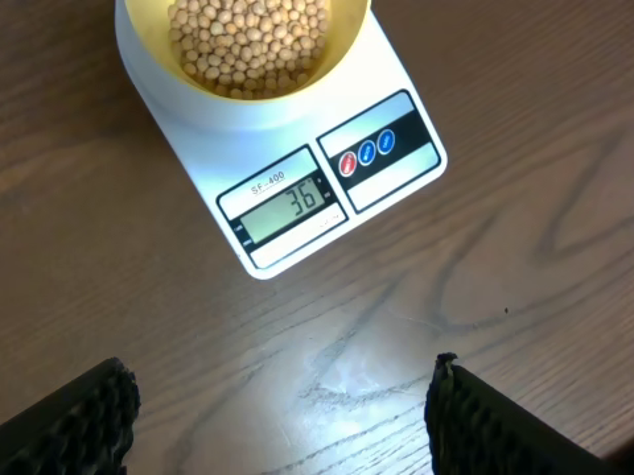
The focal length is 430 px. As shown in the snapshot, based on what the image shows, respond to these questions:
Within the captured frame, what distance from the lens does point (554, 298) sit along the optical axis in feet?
1.042

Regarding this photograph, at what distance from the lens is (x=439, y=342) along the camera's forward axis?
30.5 cm

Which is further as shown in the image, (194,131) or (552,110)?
(552,110)

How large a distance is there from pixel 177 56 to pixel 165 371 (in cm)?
19.6

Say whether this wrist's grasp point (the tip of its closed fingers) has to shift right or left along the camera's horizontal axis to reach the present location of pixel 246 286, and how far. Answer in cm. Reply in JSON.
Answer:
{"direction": "left", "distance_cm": 3.9}

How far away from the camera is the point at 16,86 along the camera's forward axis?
0.857 ft

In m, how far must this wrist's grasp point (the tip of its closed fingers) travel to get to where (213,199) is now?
0.183

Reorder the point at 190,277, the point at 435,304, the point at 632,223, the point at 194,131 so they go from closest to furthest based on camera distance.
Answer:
the point at 194,131 → the point at 190,277 → the point at 435,304 → the point at 632,223

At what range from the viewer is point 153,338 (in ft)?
0.905

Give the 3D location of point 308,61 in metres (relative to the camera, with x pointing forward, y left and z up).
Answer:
(0.241, 0.005, 0.099)

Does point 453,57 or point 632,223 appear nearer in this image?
point 453,57

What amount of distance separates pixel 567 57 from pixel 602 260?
0.486 ft

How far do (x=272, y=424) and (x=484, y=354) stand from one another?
0.509 ft

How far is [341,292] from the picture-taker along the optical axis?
11.59 inches

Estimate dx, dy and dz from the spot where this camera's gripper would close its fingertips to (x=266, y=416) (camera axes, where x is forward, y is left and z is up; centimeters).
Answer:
(19.3, 2.7, -8.7)

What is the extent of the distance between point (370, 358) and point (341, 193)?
115 mm

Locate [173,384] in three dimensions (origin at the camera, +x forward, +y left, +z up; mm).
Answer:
(278, 95, -98)

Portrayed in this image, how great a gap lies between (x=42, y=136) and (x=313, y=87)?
0.608 ft

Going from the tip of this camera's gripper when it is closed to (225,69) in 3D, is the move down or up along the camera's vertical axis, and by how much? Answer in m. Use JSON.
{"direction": "up", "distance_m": 0.126}

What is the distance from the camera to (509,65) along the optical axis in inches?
12.24

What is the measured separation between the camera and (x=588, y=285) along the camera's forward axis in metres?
0.321

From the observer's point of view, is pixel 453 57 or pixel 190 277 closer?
pixel 190 277

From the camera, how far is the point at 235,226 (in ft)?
0.866

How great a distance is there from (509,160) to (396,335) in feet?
0.481

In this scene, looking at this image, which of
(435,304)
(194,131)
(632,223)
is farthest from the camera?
(632,223)

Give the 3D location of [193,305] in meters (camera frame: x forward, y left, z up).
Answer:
(0.280, 0.082, -0.045)

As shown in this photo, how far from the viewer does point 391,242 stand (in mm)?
299
